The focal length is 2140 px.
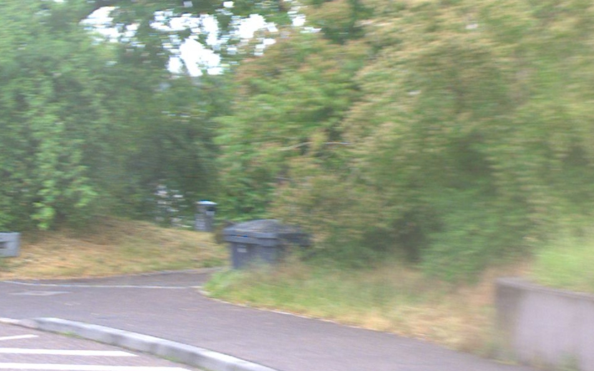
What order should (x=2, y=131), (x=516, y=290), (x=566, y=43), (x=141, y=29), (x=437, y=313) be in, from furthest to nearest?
(x=141, y=29) → (x=2, y=131) → (x=566, y=43) → (x=437, y=313) → (x=516, y=290)

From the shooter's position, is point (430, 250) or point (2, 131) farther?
point (2, 131)

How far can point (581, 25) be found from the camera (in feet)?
59.5

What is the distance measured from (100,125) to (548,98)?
10520 mm

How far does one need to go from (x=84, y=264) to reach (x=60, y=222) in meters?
1.37

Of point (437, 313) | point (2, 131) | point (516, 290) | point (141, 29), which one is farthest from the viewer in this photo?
point (141, 29)

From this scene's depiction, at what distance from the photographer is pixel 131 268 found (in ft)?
90.3

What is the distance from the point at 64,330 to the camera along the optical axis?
19.8 metres

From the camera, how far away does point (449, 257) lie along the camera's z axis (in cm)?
1926

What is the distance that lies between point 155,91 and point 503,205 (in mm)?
16637

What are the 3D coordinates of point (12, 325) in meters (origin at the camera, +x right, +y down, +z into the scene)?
(-2.79, 1.36, 20.90)

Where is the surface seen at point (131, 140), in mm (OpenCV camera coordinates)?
(-2300, -623, 29696)

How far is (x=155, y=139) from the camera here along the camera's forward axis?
35859 mm

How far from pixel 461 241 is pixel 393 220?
1.18 meters

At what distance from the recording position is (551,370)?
49.3 feet

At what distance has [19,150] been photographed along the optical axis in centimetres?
2791

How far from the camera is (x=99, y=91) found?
28.5m

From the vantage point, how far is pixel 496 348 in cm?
1617

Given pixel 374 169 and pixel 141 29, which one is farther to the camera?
pixel 141 29

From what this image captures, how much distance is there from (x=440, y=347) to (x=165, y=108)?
19366 mm

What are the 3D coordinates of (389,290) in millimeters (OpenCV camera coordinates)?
(843, 948, 19420)

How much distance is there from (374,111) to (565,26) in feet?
5.97
